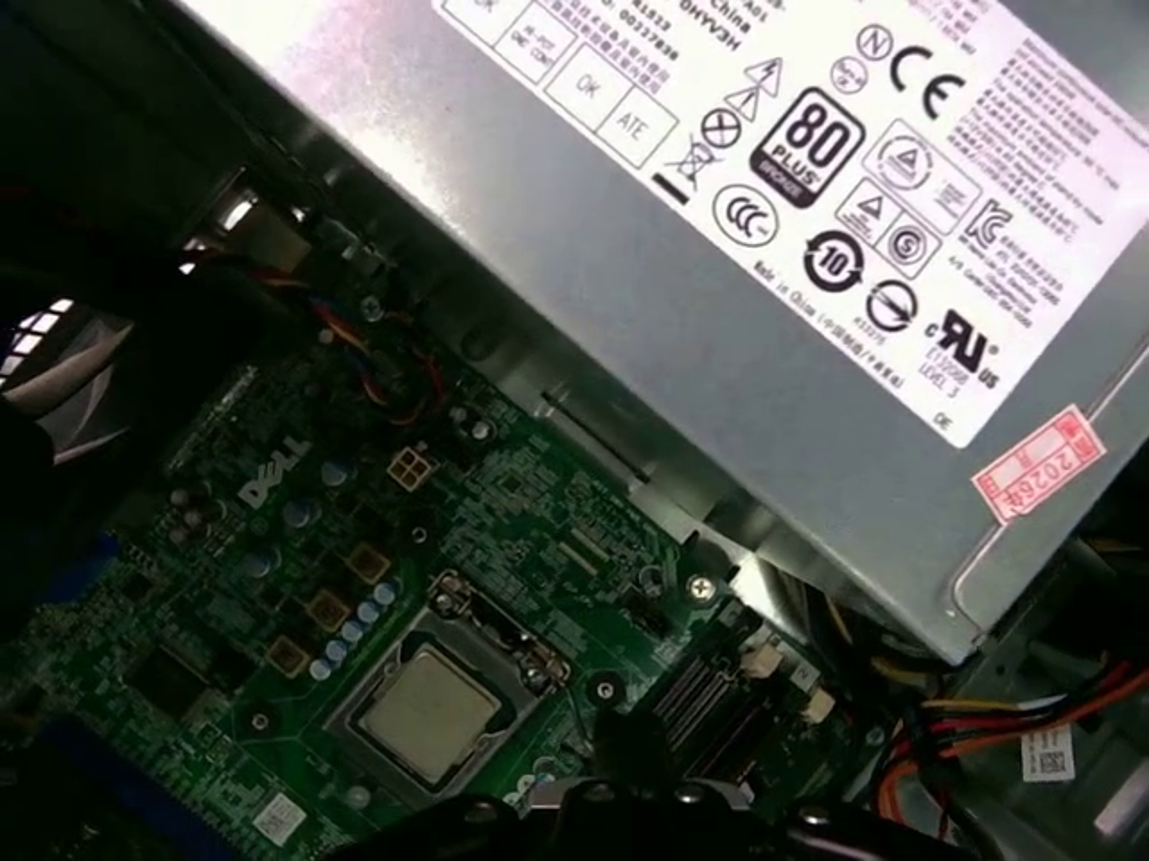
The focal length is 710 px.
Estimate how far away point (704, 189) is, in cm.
7.9
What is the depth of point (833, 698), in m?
0.217
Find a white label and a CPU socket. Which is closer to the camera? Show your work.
White label: pixel (903, 162), depth ≈ 8.0 cm
CPU socket: pixel (464, 673), depth ≈ 21.5 cm
Depths: 8.0 < 21.5
Closer to the camera: white label
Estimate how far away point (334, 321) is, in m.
0.145
